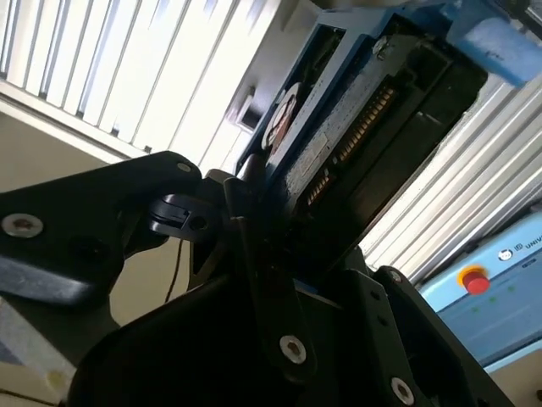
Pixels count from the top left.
| foreground pick, the spot at pixel [357, 297] vs the spot at pixel [439, 184] | The spot at pixel [357, 297] |
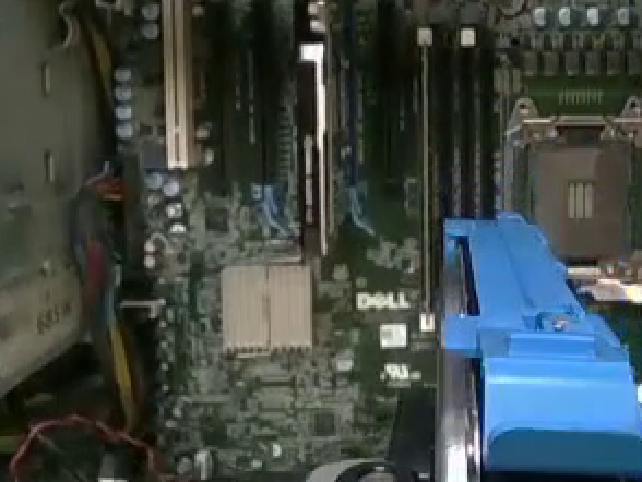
| foreground pick, the spot at pixel [164, 472] vs the spot at pixel [496, 437] | The spot at pixel [496, 437] |
